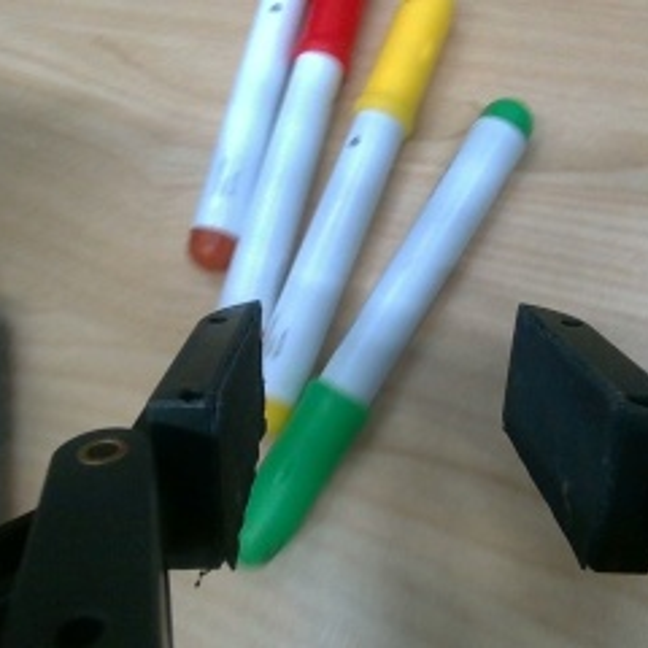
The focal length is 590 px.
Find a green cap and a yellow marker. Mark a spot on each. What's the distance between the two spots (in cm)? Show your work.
Green cap: pixel (328, 422), depth ≈ 14.0 cm
Yellow marker: pixel (382, 120), depth ≈ 15.7 cm
Gap in the image plane ≈ 7.9 cm
Depth gap = 15.7 - 14.0 = 1.7 cm
Distance = √(gap in the image plane² + depth gap²) = √(7.9² + 1.7²) = 8.1 cm
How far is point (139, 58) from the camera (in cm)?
20.1
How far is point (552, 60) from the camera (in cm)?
16.7
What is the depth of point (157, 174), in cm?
18.7
